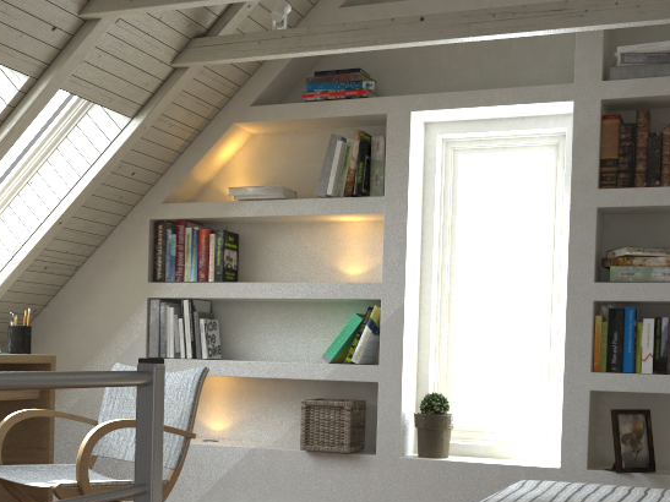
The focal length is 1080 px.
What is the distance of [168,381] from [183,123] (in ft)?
4.22

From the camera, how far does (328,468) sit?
4198mm

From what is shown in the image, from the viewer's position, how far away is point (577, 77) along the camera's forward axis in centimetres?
403

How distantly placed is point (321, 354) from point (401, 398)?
1.58ft

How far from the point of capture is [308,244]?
4541 mm

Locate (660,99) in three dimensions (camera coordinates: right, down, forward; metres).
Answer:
(1.15, -0.52, 3.99)

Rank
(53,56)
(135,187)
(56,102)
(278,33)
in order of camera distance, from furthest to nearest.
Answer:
(135,187), (56,102), (278,33), (53,56)

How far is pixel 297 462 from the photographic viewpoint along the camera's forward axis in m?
4.25

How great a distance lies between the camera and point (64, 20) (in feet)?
11.2

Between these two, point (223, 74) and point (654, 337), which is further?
point (223, 74)

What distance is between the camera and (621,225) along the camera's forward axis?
13.5 feet

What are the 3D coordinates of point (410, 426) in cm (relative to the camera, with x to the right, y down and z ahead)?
(30, 70, 424)

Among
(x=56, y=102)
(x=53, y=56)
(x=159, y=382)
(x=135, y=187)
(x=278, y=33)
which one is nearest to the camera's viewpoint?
(x=159, y=382)

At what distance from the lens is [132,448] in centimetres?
346

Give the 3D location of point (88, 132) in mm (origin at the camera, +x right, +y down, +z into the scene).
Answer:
(-941, -449, 4144)

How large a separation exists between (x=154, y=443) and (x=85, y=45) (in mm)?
2190

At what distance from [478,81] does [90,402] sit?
2.09 meters

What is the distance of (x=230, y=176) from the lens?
4.69 metres

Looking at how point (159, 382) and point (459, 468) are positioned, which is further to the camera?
point (459, 468)

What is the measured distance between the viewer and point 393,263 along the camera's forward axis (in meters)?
4.19

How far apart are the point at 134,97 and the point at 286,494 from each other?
1644 millimetres

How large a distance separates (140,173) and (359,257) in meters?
0.96

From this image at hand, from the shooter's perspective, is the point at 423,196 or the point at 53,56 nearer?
the point at 53,56
